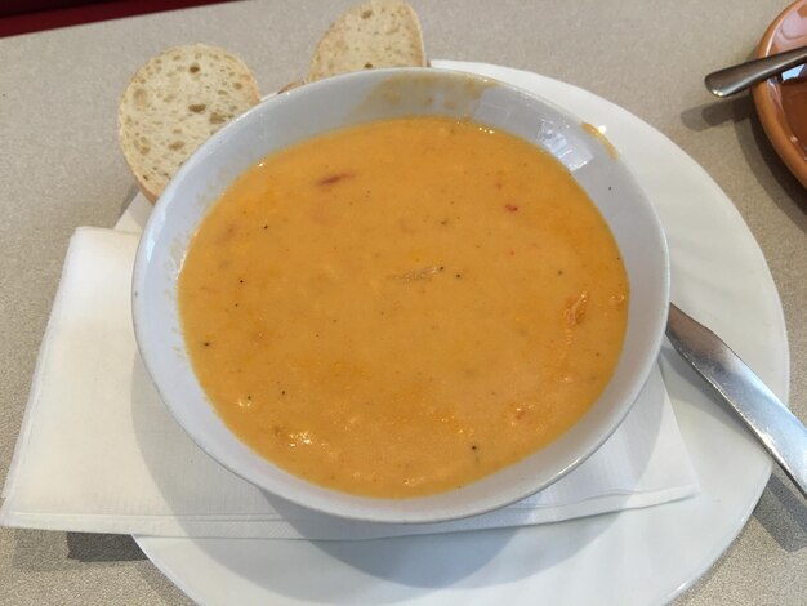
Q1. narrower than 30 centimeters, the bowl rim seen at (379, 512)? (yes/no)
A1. Yes

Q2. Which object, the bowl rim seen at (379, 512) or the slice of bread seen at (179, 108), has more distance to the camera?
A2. slice of bread

